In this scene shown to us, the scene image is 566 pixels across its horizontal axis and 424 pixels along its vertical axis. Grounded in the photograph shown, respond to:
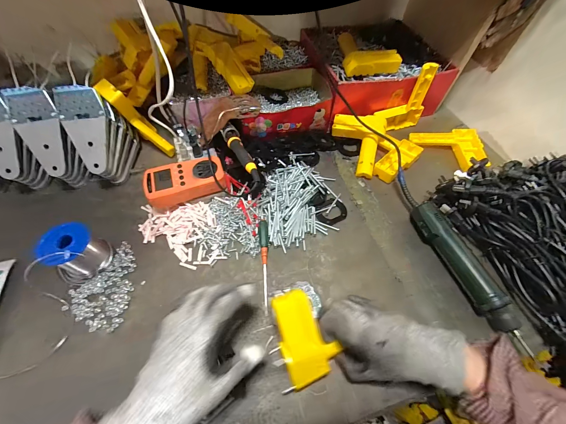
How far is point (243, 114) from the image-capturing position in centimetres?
47.1

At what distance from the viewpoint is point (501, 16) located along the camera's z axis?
461 mm

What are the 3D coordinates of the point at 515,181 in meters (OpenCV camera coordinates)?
(0.426, -0.056, 0.449)

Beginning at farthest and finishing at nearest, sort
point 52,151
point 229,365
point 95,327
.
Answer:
point 52,151, point 95,327, point 229,365

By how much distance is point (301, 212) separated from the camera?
0.444 meters

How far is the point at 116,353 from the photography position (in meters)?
0.330

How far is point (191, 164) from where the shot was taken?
0.423 meters

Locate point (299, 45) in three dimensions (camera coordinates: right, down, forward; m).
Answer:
(0.043, -0.431, 0.634)

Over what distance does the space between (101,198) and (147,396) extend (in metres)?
0.386

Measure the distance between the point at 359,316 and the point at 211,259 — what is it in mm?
238

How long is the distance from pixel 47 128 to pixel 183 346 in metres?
0.440

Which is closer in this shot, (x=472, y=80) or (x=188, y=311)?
(x=188, y=311)

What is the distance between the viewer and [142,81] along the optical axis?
480 millimetres

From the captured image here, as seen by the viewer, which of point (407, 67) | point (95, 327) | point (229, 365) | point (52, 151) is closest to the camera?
point (229, 365)

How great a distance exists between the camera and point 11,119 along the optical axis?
15.65 inches

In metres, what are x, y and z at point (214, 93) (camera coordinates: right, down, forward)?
(-0.151, -0.261, 0.539)

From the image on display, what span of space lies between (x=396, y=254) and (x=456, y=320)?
0.121 metres

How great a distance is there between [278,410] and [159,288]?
0.233 m

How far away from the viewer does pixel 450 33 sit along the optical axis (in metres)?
0.542

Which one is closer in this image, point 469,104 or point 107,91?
point 107,91

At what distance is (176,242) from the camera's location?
410 millimetres

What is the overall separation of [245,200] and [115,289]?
0.240 metres

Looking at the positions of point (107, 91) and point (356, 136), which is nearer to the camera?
point (107, 91)
